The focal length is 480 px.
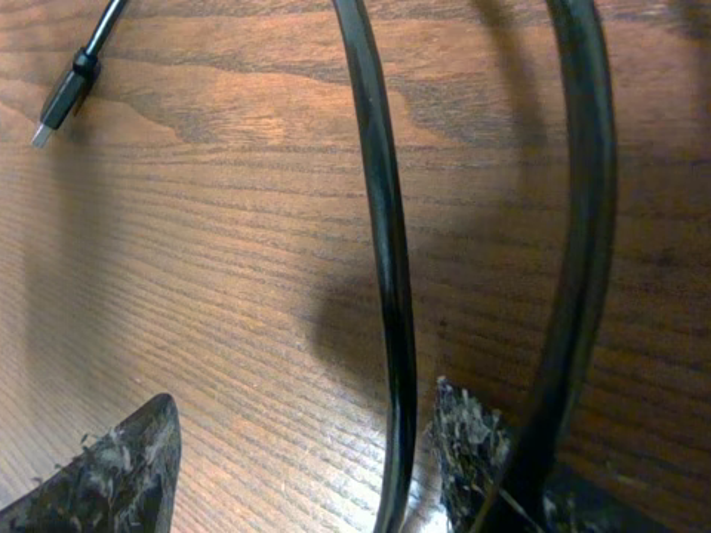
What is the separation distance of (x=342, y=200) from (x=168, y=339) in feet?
0.260

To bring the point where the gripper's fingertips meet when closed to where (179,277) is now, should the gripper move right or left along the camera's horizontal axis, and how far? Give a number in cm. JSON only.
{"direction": "left", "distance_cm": 4.4}

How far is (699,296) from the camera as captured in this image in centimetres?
7.6

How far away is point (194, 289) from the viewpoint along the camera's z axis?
0.141 m

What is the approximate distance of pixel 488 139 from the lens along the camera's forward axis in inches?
3.63

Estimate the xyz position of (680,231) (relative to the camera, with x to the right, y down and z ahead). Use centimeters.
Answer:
(4.9, -0.5, 7.7)

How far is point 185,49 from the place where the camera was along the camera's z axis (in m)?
0.139

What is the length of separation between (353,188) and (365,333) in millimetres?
33

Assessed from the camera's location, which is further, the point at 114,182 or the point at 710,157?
the point at 114,182

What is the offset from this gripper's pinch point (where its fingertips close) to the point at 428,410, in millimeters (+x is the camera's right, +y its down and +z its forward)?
(25, -5, 7)

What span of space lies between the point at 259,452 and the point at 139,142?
0.106 m

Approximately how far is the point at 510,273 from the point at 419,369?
0.089 ft

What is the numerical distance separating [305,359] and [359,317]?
0.064ft

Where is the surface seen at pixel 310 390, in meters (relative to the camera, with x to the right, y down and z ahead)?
(-0.011, 0.030, 0.118)

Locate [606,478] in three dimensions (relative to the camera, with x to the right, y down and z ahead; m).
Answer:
(0.041, 0.035, 0.084)

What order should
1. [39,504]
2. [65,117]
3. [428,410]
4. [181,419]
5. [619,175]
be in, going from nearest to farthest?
[39,504] < [619,175] < [428,410] < [181,419] < [65,117]

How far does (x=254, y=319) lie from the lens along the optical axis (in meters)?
0.127

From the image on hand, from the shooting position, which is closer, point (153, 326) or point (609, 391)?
point (609, 391)

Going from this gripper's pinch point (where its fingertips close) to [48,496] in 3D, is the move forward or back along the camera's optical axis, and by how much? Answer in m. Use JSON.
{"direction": "back", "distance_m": 0.037}

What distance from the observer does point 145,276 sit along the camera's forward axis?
155 millimetres

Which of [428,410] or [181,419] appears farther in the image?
[181,419]

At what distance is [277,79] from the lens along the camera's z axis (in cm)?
12.0

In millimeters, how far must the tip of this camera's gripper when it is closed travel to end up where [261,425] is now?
37

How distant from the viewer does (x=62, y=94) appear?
0.565ft

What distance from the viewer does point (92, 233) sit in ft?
0.572

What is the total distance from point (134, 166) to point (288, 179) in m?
0.070

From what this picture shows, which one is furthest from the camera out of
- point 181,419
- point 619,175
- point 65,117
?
point 65,117
